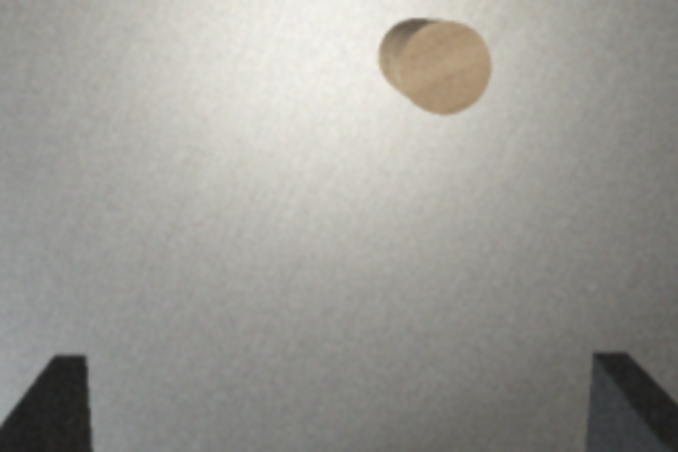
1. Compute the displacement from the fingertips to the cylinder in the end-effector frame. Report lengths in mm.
Expressed in the hand's own frame, the displacement to the cylinder is 28 mm to the right, 38 mm up and 130 mm forward.
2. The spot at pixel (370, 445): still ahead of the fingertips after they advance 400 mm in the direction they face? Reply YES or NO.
NO
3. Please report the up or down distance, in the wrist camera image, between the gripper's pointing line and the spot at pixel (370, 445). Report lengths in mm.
In gripper coordinates, the vertical delta from the gripper's pointing axis to the spot at pixel (370, 445) is 94 mm down.
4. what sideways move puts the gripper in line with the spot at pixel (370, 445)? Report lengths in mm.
To line the gripper up with the spot at pixel (370, 445), it needs to move 20 mm to the right.
